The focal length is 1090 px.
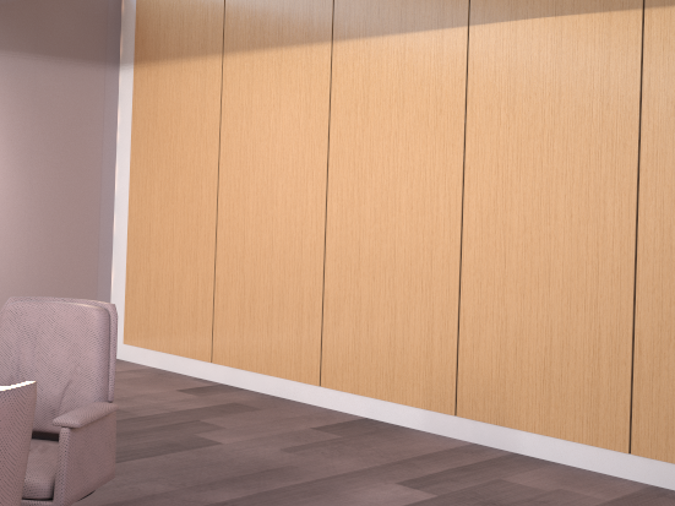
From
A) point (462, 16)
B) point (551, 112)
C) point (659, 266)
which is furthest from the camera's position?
point (462, 16)

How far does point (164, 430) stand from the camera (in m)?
6.25

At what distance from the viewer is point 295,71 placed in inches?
285

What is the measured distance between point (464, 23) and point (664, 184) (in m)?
1.55

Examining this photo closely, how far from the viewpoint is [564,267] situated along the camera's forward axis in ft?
19.3

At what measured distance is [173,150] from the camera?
26.7ft

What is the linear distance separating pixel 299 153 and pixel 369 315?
1.21m

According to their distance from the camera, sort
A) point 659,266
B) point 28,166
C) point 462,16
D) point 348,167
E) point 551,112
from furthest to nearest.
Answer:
point 28,166 → point 348,167 → point 462,16 → point 551,112 → point 659,266

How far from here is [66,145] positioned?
8307 mm

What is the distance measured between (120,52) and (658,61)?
463cm

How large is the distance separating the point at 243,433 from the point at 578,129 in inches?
99.4

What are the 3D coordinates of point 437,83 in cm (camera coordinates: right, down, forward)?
(59, -100, 642)

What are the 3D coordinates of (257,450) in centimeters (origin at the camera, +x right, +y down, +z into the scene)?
(-43, 105, 590)

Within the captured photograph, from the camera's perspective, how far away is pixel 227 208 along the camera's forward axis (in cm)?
772

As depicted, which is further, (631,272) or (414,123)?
(414,123)

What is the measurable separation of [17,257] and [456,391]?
3592 millimetres

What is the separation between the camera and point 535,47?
5.95m

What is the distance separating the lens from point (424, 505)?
5.03 metres

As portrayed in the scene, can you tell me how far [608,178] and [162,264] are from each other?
12.4ft

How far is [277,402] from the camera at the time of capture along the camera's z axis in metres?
7.21

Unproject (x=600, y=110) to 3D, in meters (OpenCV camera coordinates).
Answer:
(1.37, -0.74, 5.70)

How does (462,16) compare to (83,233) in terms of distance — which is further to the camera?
(83,233)

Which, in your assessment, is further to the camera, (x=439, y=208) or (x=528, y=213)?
(x=439, y=208)
